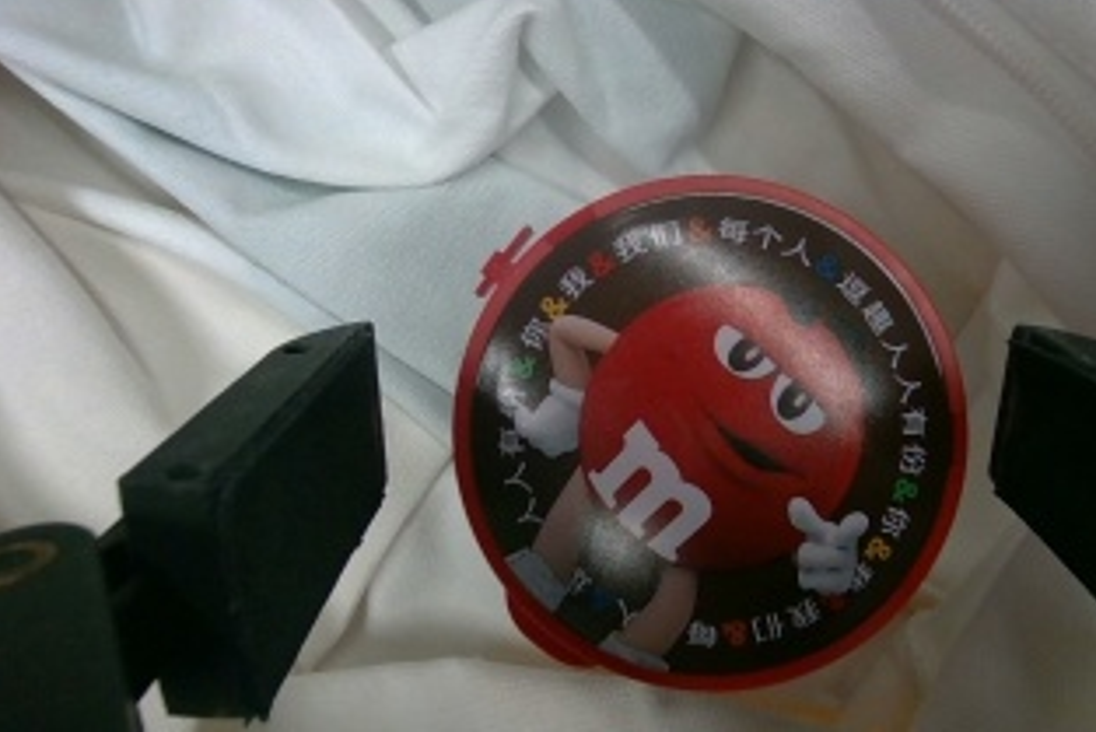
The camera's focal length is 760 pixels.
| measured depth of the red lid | 9.0 centimetres. |
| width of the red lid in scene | 6.2 centimetres. |
